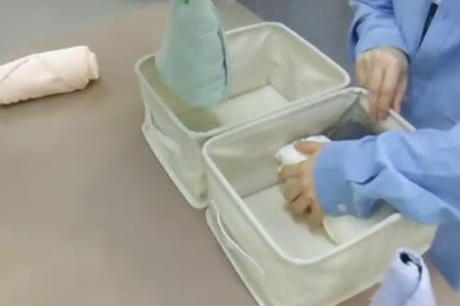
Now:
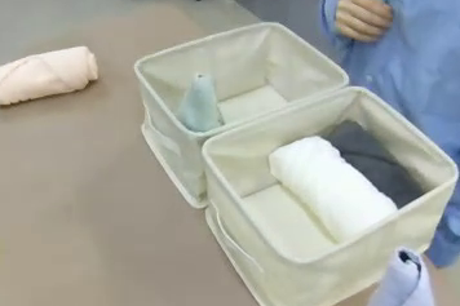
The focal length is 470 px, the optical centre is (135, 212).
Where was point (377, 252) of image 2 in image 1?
[379, 253]
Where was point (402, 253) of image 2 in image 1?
[403, 254]
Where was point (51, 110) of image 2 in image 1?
[51, 109]
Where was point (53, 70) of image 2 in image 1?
[54, 69]
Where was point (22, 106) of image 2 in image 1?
[23, 105]
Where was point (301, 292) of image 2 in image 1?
[302, 293]
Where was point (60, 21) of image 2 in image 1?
[60, 20]
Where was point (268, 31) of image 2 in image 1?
[269, 31]
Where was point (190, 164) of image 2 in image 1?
[191, 164]
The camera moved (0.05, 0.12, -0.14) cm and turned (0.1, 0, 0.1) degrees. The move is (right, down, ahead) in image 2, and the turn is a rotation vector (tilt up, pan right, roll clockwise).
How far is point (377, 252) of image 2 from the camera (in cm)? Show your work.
Match in image 1: (379, 253)
Lens distortion: too large to triangulate
Depth ≈ 50.5 cm
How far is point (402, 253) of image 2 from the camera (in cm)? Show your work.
Match in image 1: (403, 254)
Lens distortion: too large to triangulate
Depth ≈ 38.9 cm
